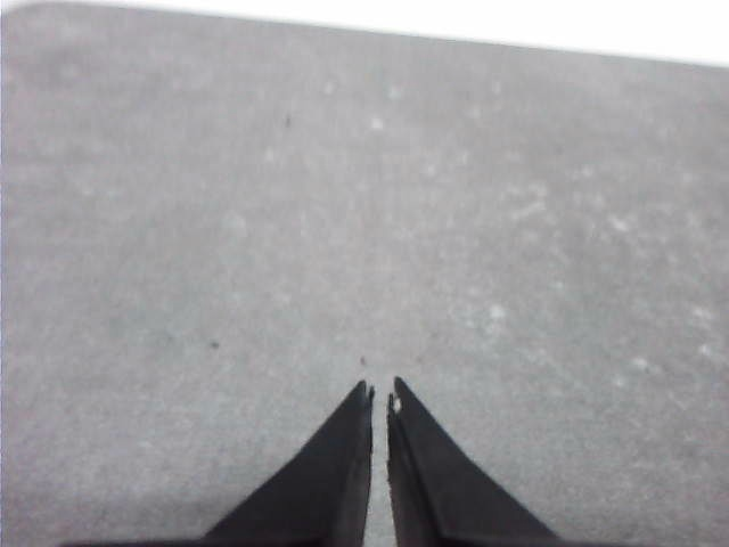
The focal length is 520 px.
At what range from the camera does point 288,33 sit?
2.082 feet

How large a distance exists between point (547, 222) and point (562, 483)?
8.02 inches

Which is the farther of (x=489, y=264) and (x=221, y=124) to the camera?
(x=221, y=124)

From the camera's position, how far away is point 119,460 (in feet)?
0.69

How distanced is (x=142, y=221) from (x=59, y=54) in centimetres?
31.4

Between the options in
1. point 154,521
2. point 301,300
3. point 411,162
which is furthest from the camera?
point 411,162

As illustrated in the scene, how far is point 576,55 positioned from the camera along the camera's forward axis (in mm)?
685

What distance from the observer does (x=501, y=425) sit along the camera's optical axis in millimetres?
239

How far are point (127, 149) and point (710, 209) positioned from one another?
0.45 metres

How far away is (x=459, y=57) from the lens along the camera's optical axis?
63.3 centimetres

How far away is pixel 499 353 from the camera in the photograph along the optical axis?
0.896ft

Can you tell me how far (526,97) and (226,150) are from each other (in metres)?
0.33

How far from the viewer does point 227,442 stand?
21.9cm

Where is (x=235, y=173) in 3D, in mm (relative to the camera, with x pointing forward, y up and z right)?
(382, 73, -106)

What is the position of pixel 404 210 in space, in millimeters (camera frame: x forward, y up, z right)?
(369, 45, 18)

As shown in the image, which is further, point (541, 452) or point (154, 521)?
point (541, 452)

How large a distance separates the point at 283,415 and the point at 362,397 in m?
0.13

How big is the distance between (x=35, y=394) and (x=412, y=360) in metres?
0.17

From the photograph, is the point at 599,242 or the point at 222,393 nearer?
the point at 222,393

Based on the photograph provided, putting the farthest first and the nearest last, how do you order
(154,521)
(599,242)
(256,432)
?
1. (599,242)
2. (256,432)
3. (154,521)

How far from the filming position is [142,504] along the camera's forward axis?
0.20 metres

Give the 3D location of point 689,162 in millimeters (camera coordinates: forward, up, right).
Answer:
(472, 100, 282)

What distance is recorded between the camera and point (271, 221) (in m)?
0.34
